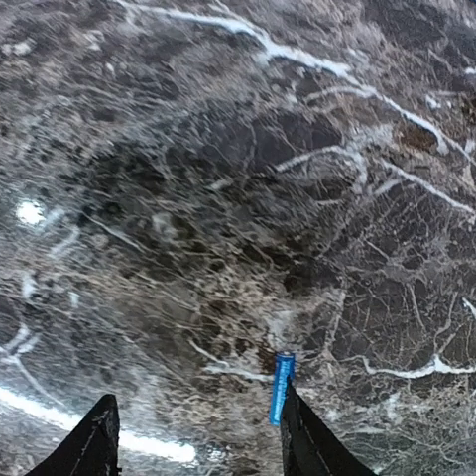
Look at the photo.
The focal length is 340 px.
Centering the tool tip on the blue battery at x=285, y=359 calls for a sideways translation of 4.6 cm right.
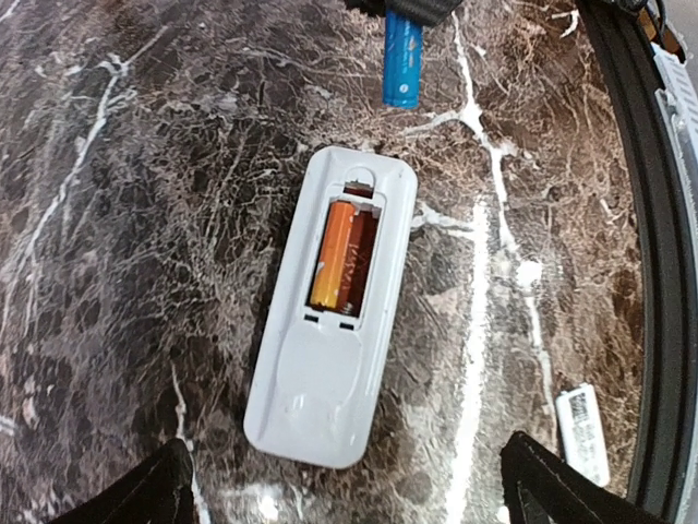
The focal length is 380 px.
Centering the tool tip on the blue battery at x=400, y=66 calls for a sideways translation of 1.3 cm right.
